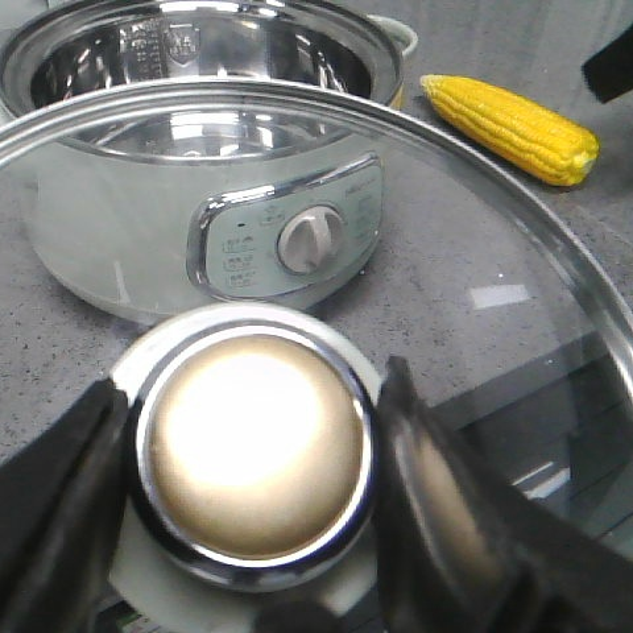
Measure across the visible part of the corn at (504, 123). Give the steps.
True size: about 4.9 cm
Edge pixels: (491, 149), (520, 96)
Apparent size = sqrt((520 - 491)^2 + (149 - 96)^2) = 60 px
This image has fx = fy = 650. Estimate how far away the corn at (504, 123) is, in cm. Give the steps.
Depth = focal length * true size / apparent size = 650 * 4.9 / 60 = 53.1 cm
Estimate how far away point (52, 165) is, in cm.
33.1
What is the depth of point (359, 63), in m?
0.43
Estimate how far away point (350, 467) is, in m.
0.11
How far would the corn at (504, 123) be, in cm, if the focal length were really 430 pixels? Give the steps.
Depth = focal length * true size / apparent size = 430 * 4.9 / 60 = 35.1 cm
